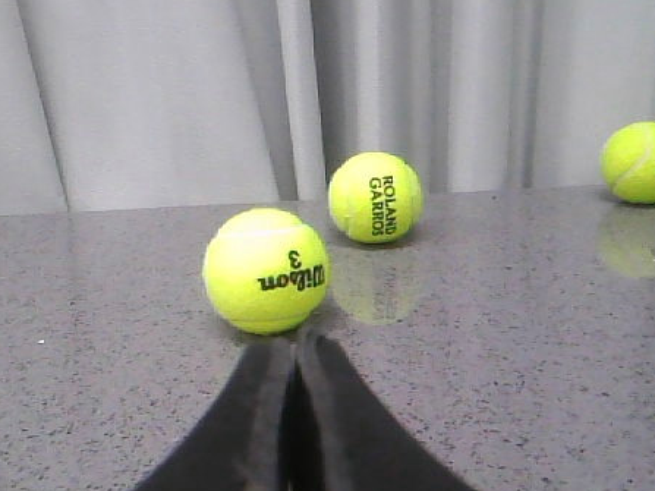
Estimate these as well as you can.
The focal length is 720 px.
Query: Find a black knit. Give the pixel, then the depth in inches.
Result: no black knit in view
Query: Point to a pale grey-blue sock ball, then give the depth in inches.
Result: pale grey-blue sock ball not found
